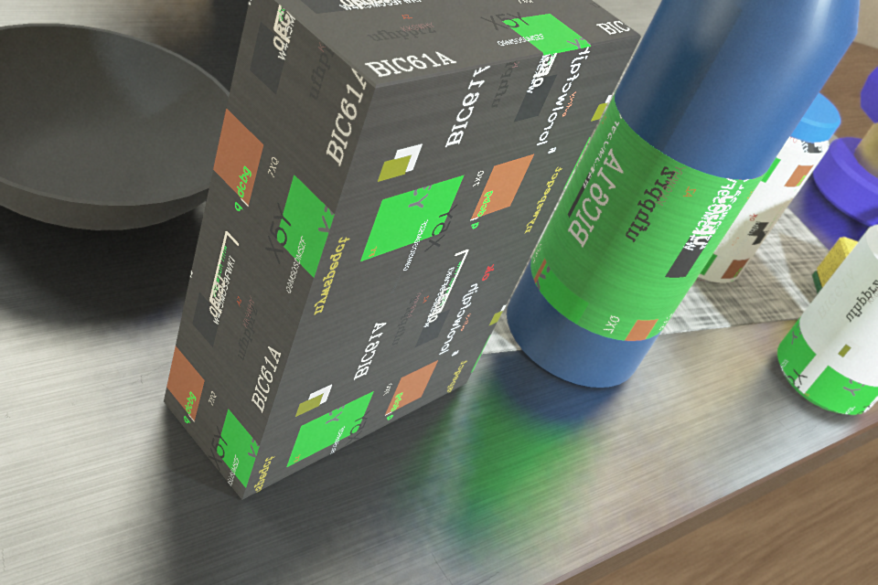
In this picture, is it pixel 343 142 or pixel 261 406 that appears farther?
pixel 261 406

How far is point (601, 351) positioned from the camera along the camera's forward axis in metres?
0.551

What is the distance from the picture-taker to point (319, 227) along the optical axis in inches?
13.45

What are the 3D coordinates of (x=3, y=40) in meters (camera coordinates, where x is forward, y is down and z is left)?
(0.564, -0.146, 0.253)

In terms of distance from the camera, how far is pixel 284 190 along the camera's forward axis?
350 millimetres

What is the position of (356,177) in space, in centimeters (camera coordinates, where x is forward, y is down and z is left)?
(32.8, -3.9, 2.8)

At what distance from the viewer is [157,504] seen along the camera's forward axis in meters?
0.423

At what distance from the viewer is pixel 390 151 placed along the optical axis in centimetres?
33.2

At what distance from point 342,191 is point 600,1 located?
0.789m

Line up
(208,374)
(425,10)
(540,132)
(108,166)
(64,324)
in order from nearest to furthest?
(425,10) → (540,132) → (208,374) → (64,324) → (108,166)

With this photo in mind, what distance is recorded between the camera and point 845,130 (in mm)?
2851

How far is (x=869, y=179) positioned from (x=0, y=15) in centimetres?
69.4

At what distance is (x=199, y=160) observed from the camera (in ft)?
1.915

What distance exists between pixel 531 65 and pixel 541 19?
3.4 cm

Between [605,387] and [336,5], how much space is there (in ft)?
1.036

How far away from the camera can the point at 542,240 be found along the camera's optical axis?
22.03 inches

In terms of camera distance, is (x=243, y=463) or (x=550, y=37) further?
(x=243, y=463)

